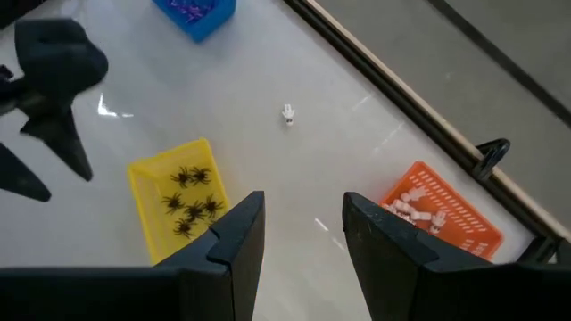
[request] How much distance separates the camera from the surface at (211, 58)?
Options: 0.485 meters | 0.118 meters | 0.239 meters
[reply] 0.485 meters
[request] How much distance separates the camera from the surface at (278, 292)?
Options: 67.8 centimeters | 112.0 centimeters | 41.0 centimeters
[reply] 41.0 centimeters
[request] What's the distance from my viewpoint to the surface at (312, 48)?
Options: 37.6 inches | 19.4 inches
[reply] 19.4 inches
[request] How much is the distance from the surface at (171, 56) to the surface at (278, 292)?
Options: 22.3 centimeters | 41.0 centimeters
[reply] 41.0 centimeters
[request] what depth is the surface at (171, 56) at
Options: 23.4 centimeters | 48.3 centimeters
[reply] 48.3 centimeters
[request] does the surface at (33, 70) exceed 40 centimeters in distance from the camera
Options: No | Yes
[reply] No
